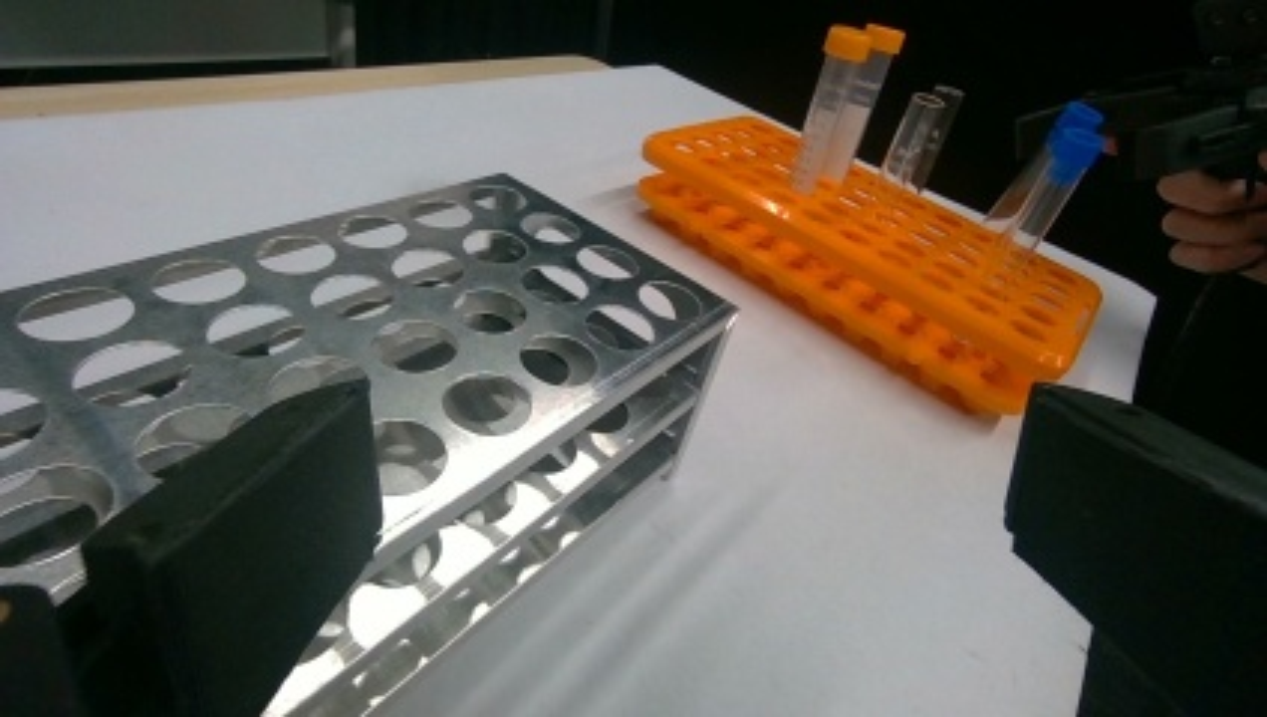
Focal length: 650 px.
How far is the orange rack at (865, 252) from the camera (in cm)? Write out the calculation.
Real span: about 23.6 cm
Opposite edges: (643, 148), (1069, 366)
Apparent span = sqrt((1069 - 643)^2 + (366 - 148)^2) = 479 px
Distance from the camera = focal length * real span / apparent span = 650 * 23.6 / 479 = 32.0 cm
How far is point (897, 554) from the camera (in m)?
0.233
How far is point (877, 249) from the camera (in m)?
0.322
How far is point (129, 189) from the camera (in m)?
0.297
